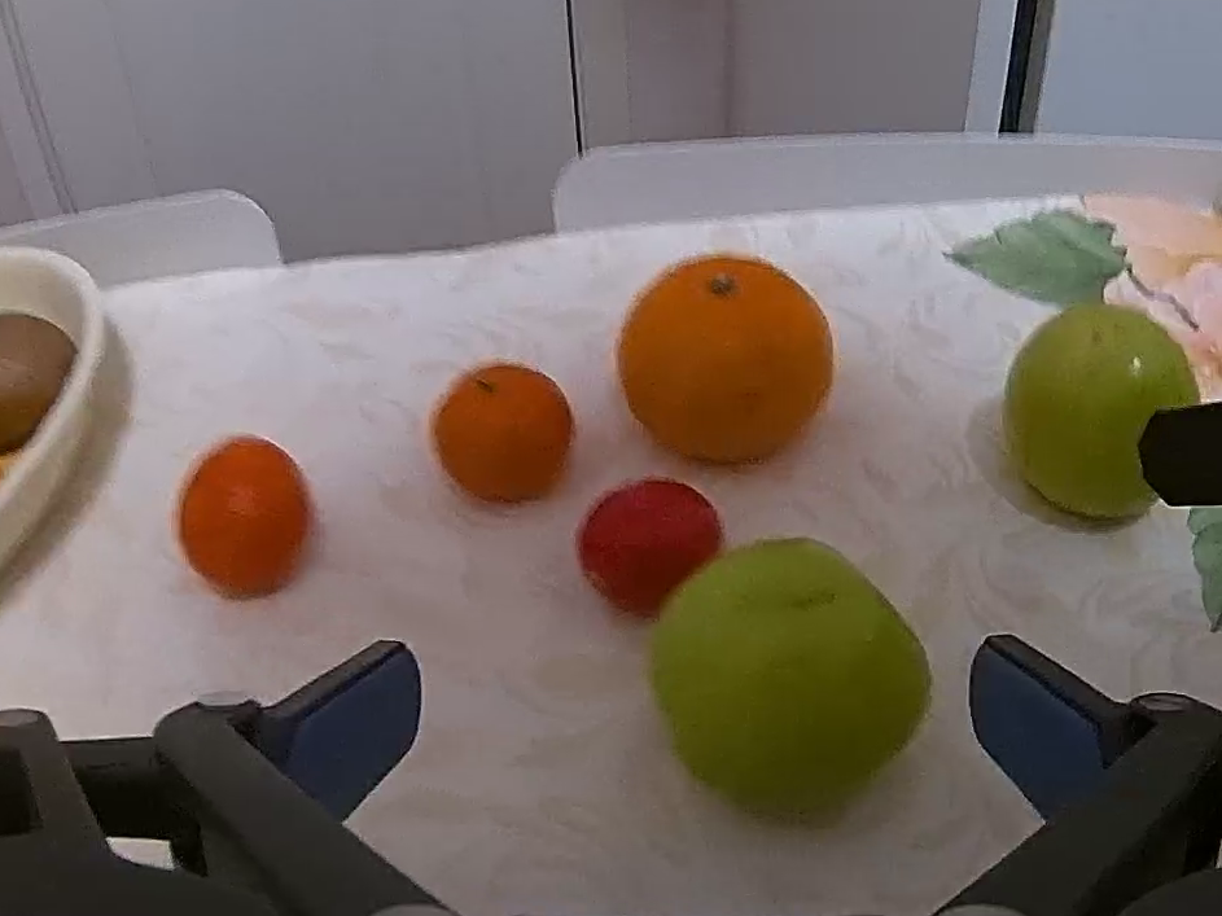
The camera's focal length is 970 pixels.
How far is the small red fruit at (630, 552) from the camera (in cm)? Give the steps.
Physical span: about 3.2 cm
Edge pixels: (594, 588), (695, 490)
Span in pixels = sqrt((695 - 594)^2 + (588 - 490)^2) = 141 px
Distance = focal length * physical span / span in pixels = 970 * 3.2 / 141 = 22.0 cm
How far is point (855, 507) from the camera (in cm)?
25.0
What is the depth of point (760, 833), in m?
0.183
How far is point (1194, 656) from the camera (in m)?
0.210
